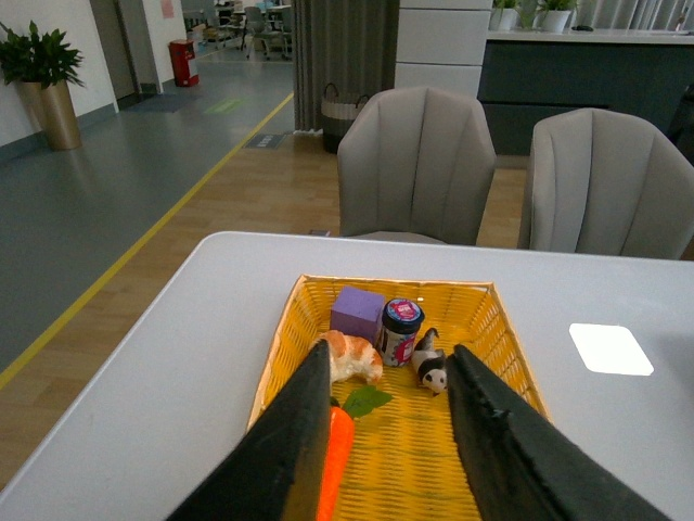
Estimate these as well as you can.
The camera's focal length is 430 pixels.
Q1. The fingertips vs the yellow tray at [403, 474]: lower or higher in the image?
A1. Higher.

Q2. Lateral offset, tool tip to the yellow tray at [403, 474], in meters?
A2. 0.047 m to the right.

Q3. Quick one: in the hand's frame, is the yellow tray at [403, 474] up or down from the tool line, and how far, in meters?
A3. 0.315 m down.

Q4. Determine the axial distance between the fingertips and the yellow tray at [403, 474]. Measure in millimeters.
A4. Roughly 184 mm.

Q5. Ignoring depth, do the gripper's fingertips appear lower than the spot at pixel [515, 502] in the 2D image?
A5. No.

